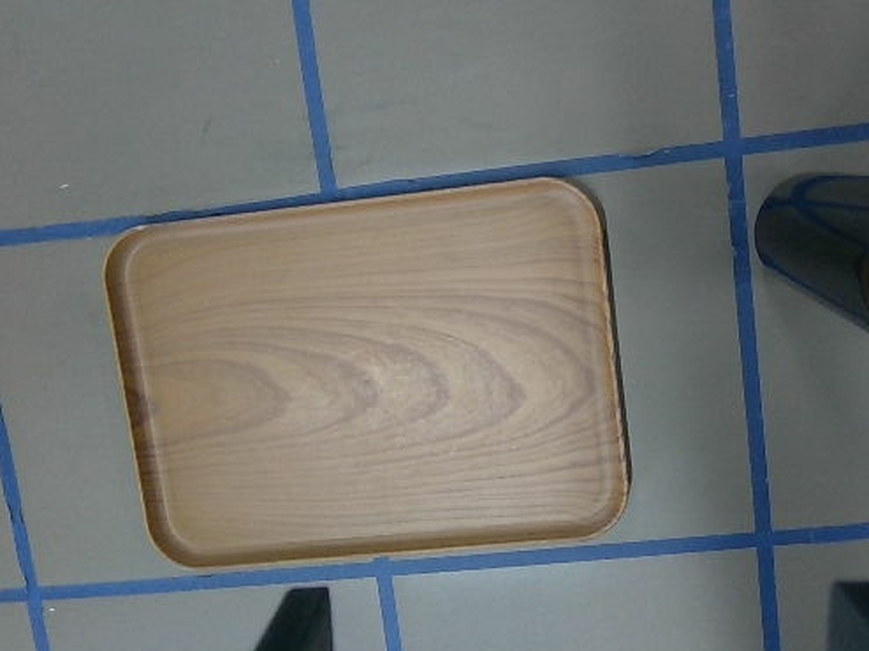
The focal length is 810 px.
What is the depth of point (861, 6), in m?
0.461
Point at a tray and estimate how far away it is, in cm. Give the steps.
Position in the image: (379, 375)
Opposite edges: (129, 409), (615, 352)
Span in pixels = √((615 - 129)² + (409 - 352)²) = 489 px
Actual span ≈ 31.2 cm
Distance from the camera = focal length × actual span / span in pixels = 810 × 31.2 / 489 = 51.7 cm
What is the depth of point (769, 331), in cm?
49.0
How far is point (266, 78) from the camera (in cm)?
49.2
